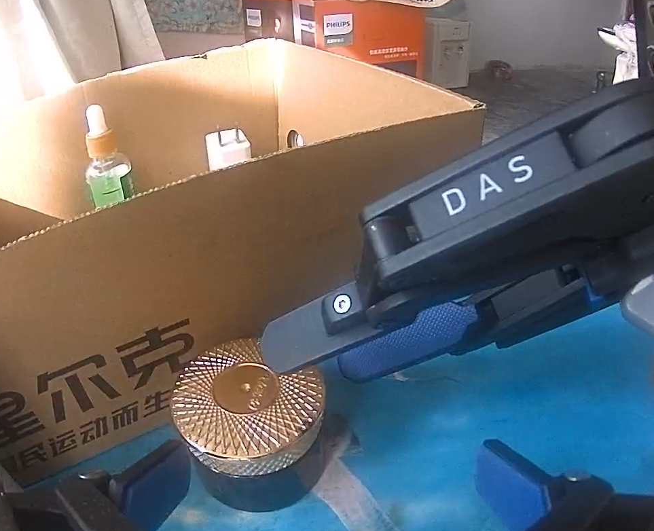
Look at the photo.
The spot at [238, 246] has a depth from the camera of 191 mm.
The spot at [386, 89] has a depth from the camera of 284 mm.
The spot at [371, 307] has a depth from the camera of 138 mm.
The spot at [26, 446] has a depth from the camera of 176 mm.
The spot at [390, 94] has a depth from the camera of 282 mm.
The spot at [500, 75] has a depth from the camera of 2573 mm.
